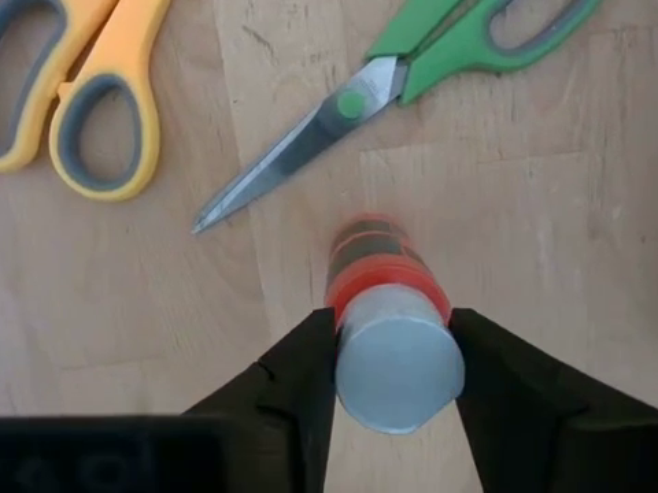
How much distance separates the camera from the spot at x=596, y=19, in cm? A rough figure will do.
16cm
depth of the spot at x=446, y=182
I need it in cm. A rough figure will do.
17cm
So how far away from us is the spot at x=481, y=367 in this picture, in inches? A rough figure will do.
3in
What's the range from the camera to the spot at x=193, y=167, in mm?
172mm
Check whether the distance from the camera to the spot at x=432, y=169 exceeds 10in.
No
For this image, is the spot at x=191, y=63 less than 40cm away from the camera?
Yes
